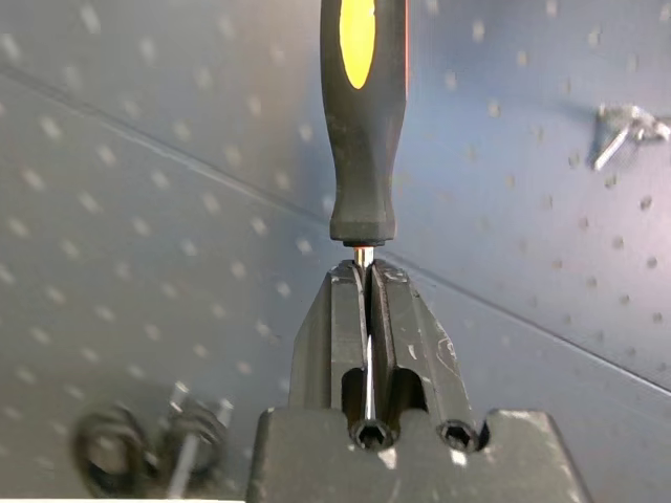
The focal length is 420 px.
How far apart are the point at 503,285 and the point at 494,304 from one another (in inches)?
0.44

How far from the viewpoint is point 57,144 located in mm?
177

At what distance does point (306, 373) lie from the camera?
8.4 cm

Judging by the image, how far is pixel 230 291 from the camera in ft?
0.666

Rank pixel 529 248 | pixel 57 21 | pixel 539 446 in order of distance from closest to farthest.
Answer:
1. pixel 539 446
2. pixel 57 21
3. pixel 529 248

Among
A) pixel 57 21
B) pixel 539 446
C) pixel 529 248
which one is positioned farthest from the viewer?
pixel 529 248

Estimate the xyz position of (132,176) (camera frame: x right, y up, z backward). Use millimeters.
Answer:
(-89, 33, -184)

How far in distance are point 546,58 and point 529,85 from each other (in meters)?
0.013

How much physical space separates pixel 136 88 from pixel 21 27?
0.151ft

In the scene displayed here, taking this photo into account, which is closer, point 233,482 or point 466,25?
point 466,25

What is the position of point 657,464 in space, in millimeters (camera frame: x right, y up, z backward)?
(207, -137, -263)

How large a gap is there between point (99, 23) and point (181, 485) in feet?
0.651

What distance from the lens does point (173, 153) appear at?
183mm

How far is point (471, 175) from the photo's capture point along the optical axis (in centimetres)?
20.0

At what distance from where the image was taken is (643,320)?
0.232 meters

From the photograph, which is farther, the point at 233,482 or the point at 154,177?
the point at 233,482

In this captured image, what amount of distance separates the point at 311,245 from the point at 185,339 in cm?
7.9

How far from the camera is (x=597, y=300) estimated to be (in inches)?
8.87

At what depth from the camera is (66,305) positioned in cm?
19.7

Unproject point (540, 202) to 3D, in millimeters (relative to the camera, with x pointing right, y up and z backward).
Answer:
(103, 24, -207)

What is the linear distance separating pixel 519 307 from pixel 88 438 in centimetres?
22.3

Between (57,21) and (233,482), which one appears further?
(233,482)

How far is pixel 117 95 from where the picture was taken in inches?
6.86
